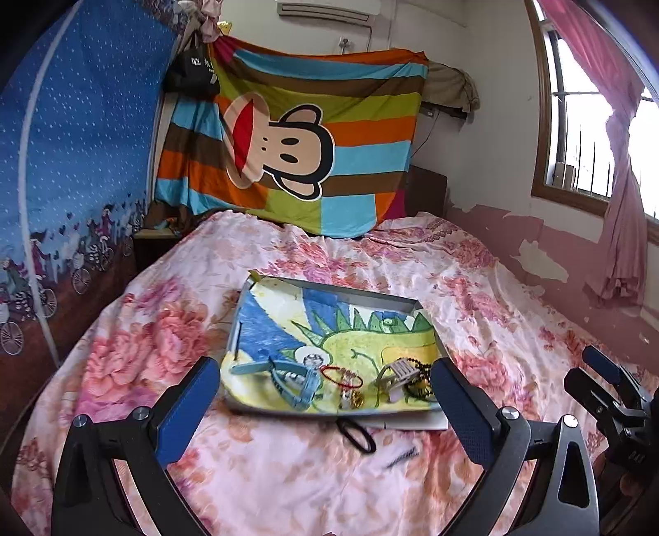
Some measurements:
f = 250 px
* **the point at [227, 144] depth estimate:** 1.12m.
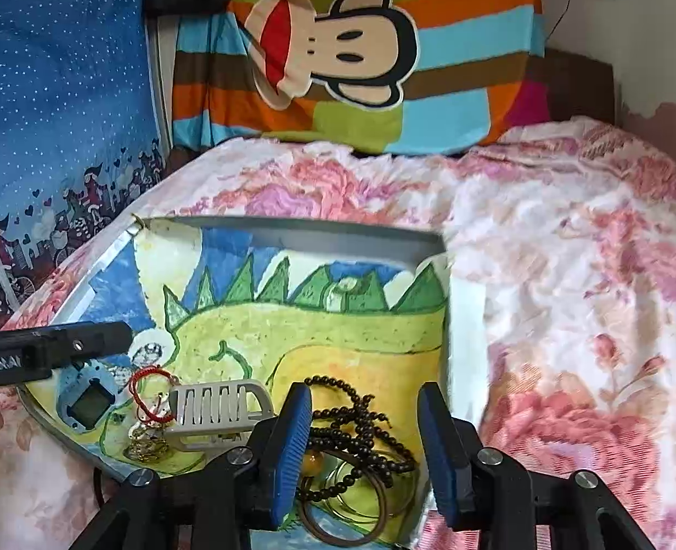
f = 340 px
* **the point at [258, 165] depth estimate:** 0.56m.
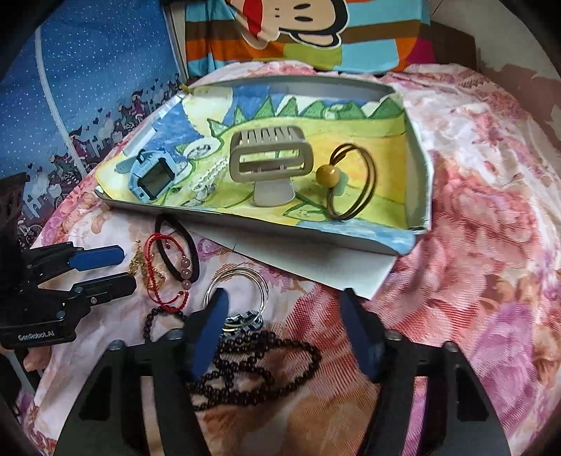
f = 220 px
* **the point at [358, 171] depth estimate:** 0.18m.
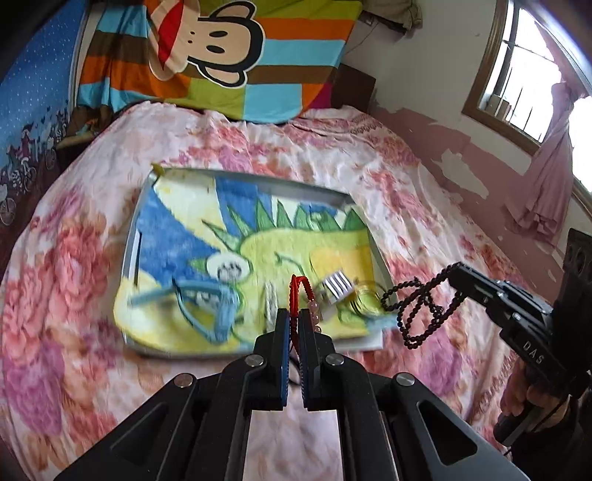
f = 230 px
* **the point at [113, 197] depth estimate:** 0.25m.
